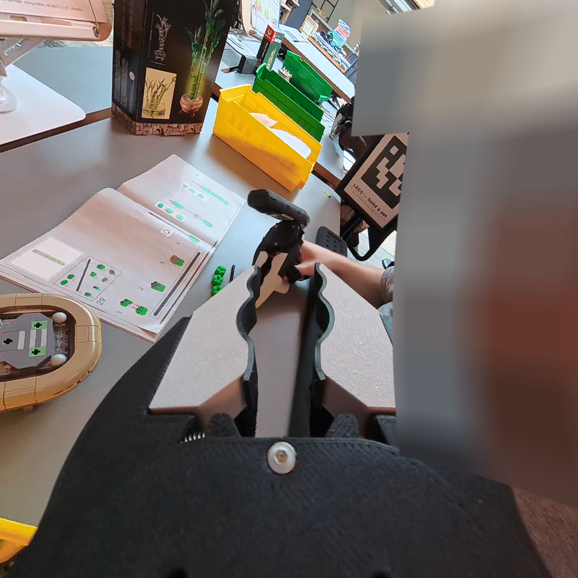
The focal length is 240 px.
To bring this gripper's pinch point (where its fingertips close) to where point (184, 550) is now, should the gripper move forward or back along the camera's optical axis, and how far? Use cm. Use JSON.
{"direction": "back", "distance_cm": 11.4}

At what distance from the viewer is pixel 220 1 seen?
431 mm

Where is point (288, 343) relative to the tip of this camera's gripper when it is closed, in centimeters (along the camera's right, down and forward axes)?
(0.0, 10.7, 25.9)

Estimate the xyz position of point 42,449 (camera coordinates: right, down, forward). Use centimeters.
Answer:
(-21.0, 13.7, 20.7)

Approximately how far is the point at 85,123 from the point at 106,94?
0.13 meters

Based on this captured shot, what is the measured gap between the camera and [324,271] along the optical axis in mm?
123

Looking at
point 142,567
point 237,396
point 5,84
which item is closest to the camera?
point 142,567

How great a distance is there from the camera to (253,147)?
0.65 metres

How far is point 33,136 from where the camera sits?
14.38 inches

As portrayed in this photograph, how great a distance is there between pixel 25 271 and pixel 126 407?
0.32 metres

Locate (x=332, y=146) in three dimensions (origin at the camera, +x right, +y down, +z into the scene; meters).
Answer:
(0.208, -0.689, 1.170)

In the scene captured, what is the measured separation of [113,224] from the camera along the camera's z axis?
34.4cm

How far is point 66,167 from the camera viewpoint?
36.3 centimetres

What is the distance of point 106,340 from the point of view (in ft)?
0.90

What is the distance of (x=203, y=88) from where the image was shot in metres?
0.53

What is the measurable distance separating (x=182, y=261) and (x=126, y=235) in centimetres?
8.1

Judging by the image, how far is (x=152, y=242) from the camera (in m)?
0.36

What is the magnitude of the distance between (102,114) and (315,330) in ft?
1.91

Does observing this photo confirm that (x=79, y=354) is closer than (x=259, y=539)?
No

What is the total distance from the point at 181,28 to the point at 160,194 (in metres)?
0.28

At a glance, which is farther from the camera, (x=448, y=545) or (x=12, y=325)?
(x=12, y=325)

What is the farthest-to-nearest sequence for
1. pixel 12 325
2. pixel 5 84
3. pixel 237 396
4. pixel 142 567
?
pixel 5 84 → pixel 12 325 → pixel 237 396 → pixel 142 567

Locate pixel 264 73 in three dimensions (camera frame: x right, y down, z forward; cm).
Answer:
(-9.1, -81.4, 91.5)

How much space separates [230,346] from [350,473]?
49 millimetres

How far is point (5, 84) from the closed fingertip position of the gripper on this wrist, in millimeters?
587

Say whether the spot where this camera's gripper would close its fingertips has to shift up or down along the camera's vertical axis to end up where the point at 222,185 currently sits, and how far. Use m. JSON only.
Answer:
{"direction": "up", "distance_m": 0.222}

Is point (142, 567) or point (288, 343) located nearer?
point (142, 567)
